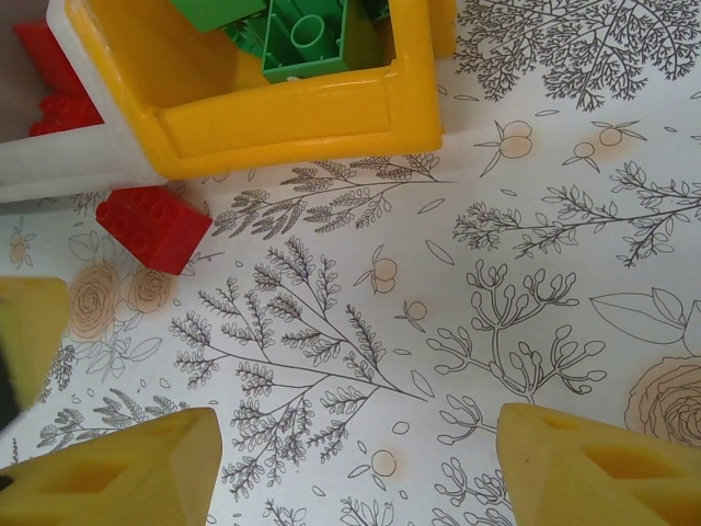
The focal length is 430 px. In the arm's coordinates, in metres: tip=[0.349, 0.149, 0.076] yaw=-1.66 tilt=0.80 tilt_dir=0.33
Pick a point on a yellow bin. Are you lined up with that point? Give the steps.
Yellow bin: pixel (275, 121)
Spot straight below the gripper: (427, 409)
Gap right in the image ≈ -0.038 m
Gap up in the image ≈ 0.099 m
Image right, in the arm's axes = (cos(yaw), sin(yaw)) = (cos(-1.66), sin(-1.66)) = (-0.089, -0.996)
Image up, in the arm's axes = (-sin(yaw), cos(yaw)) = (0.996, -0.089)
Move = gap right * image right + gap up * image up = -0.038 * (-0.089, -0.996) + 0.099 * (0.996, -0.089) = (0.102, 0.029) m
Goal = tip + move = (0.349, 0.149) + (0.102, 0.029) = (0.451, 0.178) m
Length of the move = sqrt(0.102^2 + 0.029^2) = 0.106 m
Lined up (within 0.02 m)? 0.106 >= 0.02, so no
